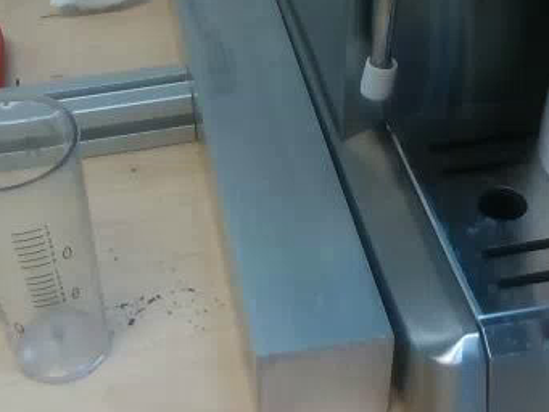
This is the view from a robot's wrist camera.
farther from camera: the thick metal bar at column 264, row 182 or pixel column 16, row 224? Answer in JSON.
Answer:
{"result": "thick metal bar at column 264, row 182"}
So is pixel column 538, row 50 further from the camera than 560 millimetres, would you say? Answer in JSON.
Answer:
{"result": false}
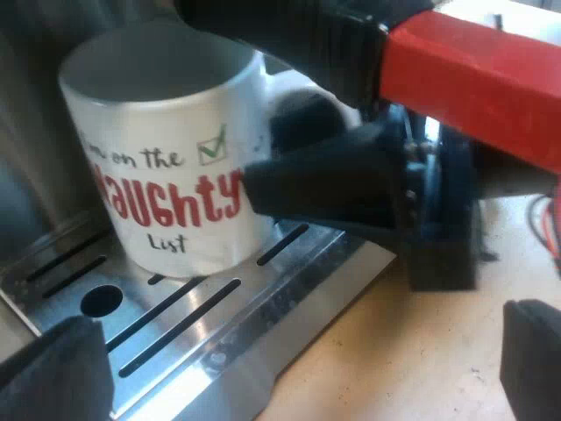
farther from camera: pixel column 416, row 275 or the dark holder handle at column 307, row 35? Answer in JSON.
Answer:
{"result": "pixel column 416, row 275"}
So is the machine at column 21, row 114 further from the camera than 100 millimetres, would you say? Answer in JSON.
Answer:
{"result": true}
